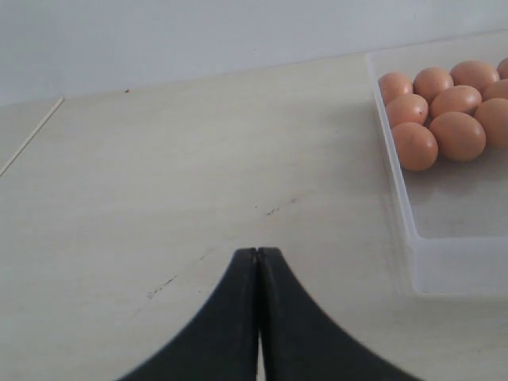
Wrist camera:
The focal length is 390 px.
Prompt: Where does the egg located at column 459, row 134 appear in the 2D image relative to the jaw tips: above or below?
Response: The egg located at column 459, row 134 appears above the jaw tips in the 2D image.

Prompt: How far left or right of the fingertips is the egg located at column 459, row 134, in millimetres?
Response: Best guess: 184 millimetres to the right.

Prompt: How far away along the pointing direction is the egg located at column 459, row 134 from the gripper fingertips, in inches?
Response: 9.6 inches along the approach axis.

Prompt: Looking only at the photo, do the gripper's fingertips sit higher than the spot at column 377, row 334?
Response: Yes.

